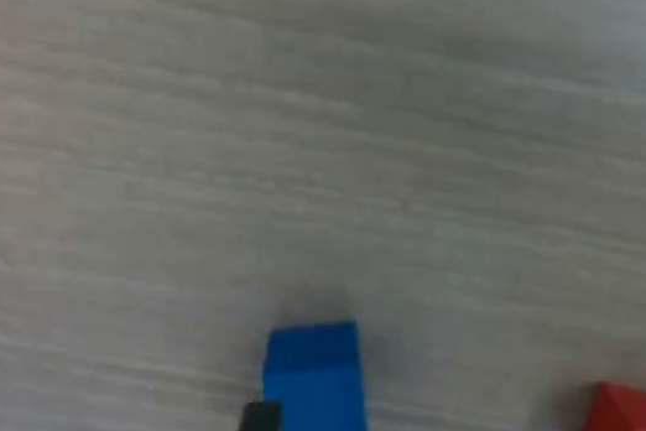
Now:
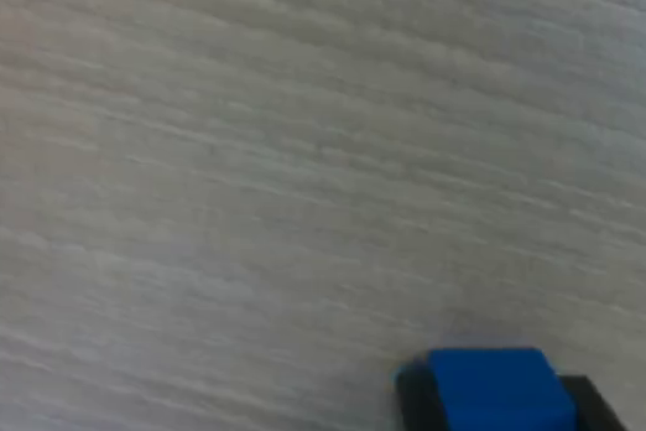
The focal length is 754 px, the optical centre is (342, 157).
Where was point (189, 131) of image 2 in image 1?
[110, 173]
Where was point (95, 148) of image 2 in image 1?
[39, 192]
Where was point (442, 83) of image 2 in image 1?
[299, 120]
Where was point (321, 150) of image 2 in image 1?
[213, 178]
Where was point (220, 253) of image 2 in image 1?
[145, 263]
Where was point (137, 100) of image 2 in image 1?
[67, 154]
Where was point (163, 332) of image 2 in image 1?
[108, 327]
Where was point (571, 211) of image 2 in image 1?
[409, 206]
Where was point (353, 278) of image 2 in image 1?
[249, 272]
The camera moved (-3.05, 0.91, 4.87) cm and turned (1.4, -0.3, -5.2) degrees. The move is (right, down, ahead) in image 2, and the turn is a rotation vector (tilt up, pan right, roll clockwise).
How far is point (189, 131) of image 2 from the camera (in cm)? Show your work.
Match in image 1: (110, 173)
Lens distortion: small
With the camera's turn undone = (110, 173) rotated by (-1.4, 0.3, 5.2) degrees = (113, 170)
Parallax in x = 113 - 189 = -76 px
Pixels from centre = 113 - 342 = -229 px
Depth = (focal length * move right - pixels from centre * move ahead) / parallax = (754 * (-3.05) - (-229) * 4.87) / (-76) = (-2299.7 - (-1115.23)) / (-76) = -1184.47 / (-76) = 15.6 cm
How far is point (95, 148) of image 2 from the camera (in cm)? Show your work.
Match in image 1: (39, 192)
Lens distortion: small
With the camera's turn undone = (39, 192) rotated by (-1.4, 0.3, 5.2) degrees = (41, 183)
Parallax in x = 41 - 95 = -54 px
Pixels from centre = 41 - 342 = -301 px
Depth = (focal length * move right - pixels from centre * move ahead) / parallax = (754 * (-3.05) - (-301) * 4.87) / (-54) = (-2299.7 - (-1465.87)) / (-54) = -833.83 / (-54) = 15.4 cm
